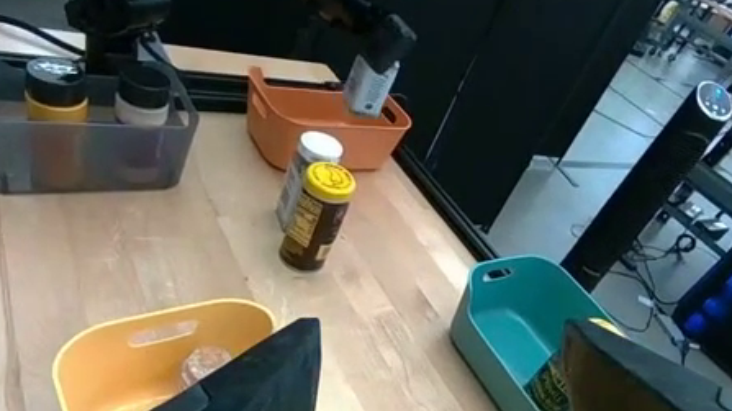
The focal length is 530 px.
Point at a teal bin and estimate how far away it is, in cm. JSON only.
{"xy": [521, 300], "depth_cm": 60.3}
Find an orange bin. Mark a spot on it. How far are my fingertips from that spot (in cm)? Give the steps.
Where the fingertips would meet: pixel (443, 337), depth ≈ 10.9 cm
Orange bin: pixel (298, 102), depth ≈ 74.6 cm
Ahead = object depth - fingertip depth = 74.6 - 10.9 = 63.7 cm
Right of the fingertips ≈ -14.2 cm
Down from the fingertips ≈ -22.2 cm
Straight-line distance = √(ahead² + right² + down²) = √(63.7² + (-14.2)² + (-22.2)²) = 68.9 cm
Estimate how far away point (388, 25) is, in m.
0.535
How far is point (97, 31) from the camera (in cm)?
56.8
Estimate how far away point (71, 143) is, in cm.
47.2
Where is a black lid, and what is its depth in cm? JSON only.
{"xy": [54, 79], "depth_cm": 44.7}
